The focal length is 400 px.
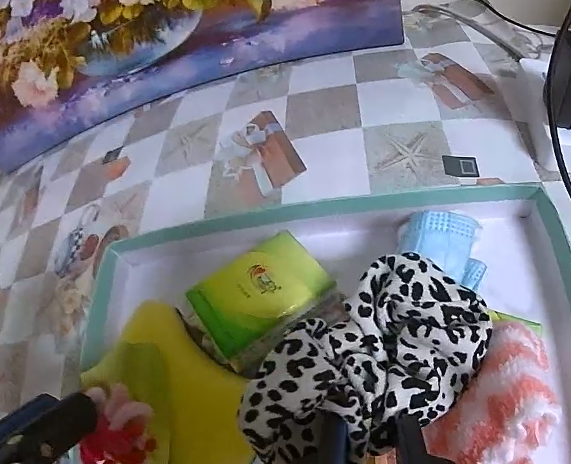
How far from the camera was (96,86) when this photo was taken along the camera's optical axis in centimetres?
43.6

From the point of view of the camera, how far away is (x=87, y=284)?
30.7 cm

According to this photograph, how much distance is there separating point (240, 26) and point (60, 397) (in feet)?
1.256

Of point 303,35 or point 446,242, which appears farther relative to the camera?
point 303,35

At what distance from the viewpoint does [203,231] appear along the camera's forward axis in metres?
0.262

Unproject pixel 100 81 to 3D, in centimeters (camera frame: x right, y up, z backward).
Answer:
(-23.4, 19.6, -43.2)

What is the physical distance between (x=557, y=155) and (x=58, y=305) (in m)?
0.381

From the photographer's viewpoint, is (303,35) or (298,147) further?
(303,35)

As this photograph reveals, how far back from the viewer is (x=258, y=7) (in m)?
0.371

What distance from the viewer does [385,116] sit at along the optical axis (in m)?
0.308

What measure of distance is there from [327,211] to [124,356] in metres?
0.142

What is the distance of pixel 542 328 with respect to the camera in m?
0.179

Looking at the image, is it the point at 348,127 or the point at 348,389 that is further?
the point at 348,127

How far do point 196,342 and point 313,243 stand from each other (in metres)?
0.097

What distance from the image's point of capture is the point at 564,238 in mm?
178

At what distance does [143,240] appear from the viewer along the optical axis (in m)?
0.273

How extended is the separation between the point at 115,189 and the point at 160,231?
5.35 inches

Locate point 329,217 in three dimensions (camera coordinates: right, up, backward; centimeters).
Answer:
(2.7, 0.9, -24.5)

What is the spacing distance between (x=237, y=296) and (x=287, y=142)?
167 mm

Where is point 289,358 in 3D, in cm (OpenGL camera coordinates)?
(0.1, -3.8, -11.7)

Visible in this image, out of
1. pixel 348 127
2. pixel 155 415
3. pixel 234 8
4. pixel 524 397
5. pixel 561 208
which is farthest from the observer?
pixel 234 8

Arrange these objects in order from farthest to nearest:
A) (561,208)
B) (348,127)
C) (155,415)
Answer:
1. (348,127)
2. (561,208)
3. (155,415)

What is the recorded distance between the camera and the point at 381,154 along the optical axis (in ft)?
0.935
